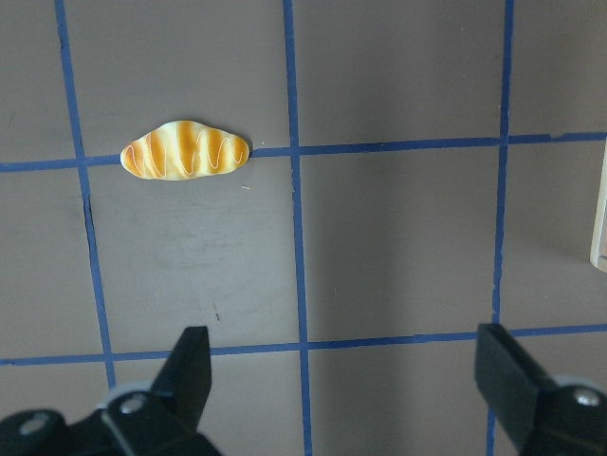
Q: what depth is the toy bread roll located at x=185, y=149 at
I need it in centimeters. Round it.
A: 46
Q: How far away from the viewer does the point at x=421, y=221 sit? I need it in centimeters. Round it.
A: 52
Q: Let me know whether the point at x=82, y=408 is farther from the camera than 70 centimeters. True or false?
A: false
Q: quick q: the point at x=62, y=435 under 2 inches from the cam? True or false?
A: false
